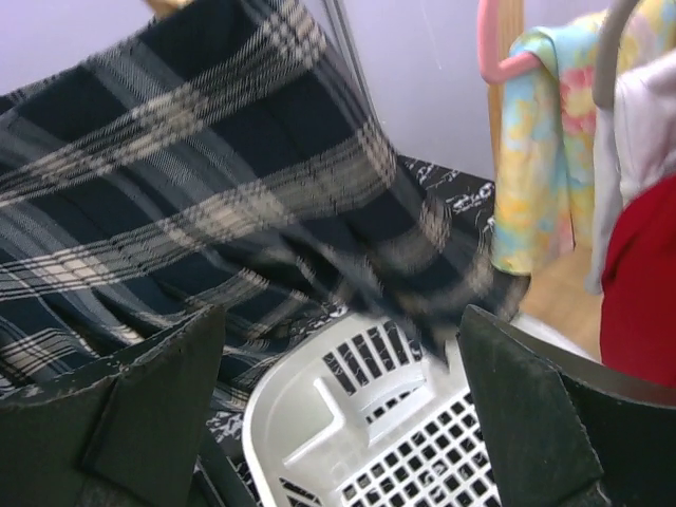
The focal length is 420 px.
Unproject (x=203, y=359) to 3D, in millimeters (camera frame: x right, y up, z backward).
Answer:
(-43, -31, -126)

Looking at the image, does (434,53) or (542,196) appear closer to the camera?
(542,196)

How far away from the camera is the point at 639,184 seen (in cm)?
25.0

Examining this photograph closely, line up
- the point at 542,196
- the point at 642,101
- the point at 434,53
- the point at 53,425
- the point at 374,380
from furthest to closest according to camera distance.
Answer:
1. the point at 434,53
2. the point at 374,380
3. the point at 542,196
4. the point at 642,101
5. the point at 53,425

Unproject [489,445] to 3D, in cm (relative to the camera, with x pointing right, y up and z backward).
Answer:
(4.2, -5.3, -11.7)

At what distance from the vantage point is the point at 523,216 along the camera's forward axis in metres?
0.319

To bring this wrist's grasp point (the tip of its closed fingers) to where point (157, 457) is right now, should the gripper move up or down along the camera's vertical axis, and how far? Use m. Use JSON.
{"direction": "down", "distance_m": 0.028}

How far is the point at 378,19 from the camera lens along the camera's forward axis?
2.533 feet

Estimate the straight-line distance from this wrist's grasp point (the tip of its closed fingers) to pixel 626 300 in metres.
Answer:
0.206

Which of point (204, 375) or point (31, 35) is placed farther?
point (31, 35)

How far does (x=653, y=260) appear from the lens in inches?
8.98

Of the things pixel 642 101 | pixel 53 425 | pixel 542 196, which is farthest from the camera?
pixel 542 196

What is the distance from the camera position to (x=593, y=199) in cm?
30.2

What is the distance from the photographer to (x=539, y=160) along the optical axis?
0.961ft

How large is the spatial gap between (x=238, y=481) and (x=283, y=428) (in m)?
0.169

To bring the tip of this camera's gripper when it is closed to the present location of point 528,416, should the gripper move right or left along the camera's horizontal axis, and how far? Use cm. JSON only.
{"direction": "right", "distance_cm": 4.3}

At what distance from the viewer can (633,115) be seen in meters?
0.234

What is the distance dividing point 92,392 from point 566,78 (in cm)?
29.2

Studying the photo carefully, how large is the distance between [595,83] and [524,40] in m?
0.051

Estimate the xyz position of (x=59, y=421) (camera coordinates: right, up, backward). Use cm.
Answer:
(-4.4, -2.5, -6.3)

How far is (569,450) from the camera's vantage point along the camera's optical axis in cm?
7.5

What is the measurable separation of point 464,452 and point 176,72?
1.679 feet

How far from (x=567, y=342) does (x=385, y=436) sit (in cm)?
26.1

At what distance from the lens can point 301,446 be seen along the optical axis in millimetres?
482

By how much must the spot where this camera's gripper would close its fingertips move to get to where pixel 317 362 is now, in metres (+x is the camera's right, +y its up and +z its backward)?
(-0.030, -0.113, -0.374)

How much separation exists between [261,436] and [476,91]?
0.647 metres

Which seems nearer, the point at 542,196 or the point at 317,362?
the point at 542,196
